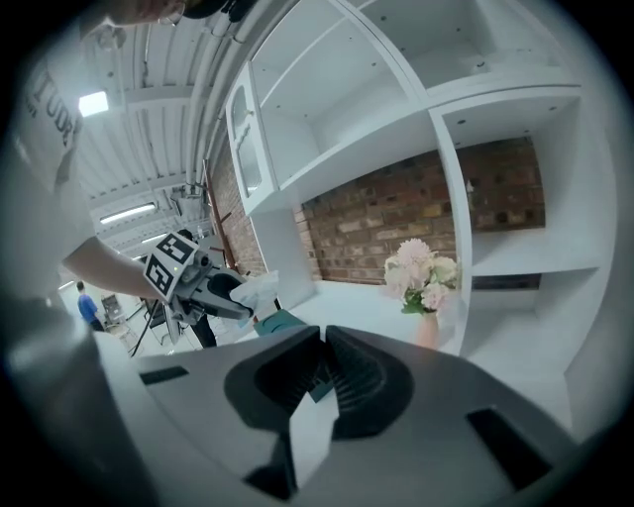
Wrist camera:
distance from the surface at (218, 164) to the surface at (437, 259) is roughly 266.3 cm
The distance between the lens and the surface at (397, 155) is 33.7 cm.
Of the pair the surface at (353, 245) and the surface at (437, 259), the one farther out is the surface at (353, 245).
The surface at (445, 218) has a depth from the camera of 39.7 cm.
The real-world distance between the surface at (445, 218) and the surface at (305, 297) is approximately 74.6 cm.
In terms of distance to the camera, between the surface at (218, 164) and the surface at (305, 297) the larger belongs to the surface at (218, 164).
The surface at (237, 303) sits 21.9 cm from the camera.
